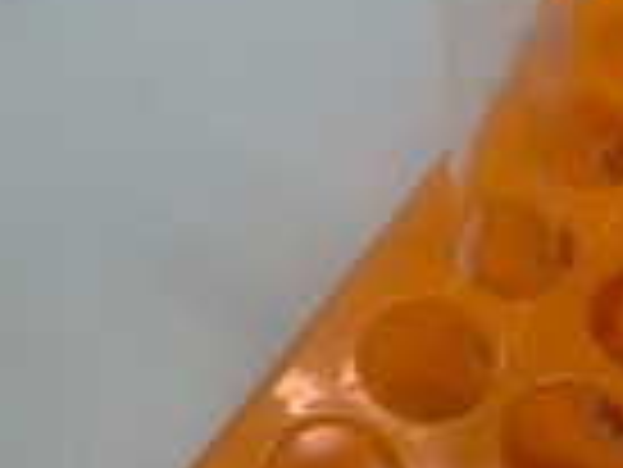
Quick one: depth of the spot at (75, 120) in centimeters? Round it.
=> 24 centimeters
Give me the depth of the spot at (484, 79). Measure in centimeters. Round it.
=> 12 centimeters
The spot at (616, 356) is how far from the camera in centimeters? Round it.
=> 14 centimeters
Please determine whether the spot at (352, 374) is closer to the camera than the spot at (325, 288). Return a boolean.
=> True
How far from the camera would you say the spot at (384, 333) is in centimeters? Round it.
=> 15 centimeters
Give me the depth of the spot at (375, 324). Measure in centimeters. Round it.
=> 15 centimeters
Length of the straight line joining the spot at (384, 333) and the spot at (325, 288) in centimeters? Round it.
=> 6 centimeters
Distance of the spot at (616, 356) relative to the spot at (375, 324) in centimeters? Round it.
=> 3 centimeters
